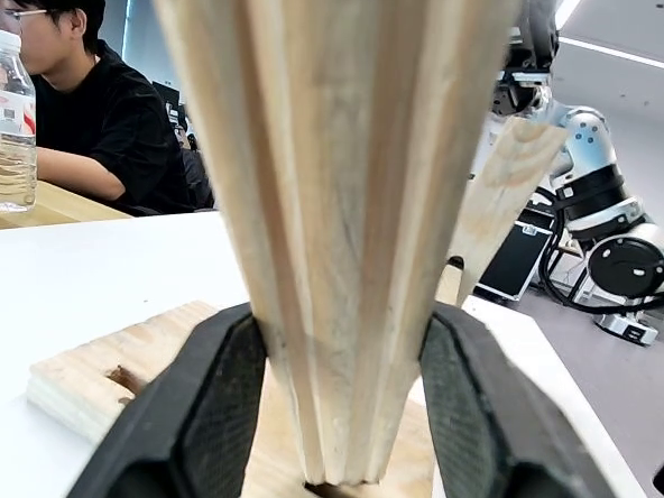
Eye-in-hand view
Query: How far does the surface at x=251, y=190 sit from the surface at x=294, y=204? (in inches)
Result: Close to 0.3 inches.
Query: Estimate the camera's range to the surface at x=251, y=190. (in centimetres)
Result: 6.1 centimetres.
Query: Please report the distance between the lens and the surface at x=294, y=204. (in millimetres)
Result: The camera is 62 millimetres from the surface at x=294, y=204.
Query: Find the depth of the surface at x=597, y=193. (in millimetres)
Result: Somewhere near 345 millimetres.
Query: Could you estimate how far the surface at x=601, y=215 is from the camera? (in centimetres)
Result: Somewhere near 34.8 centimetres.
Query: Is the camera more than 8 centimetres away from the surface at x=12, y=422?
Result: yes
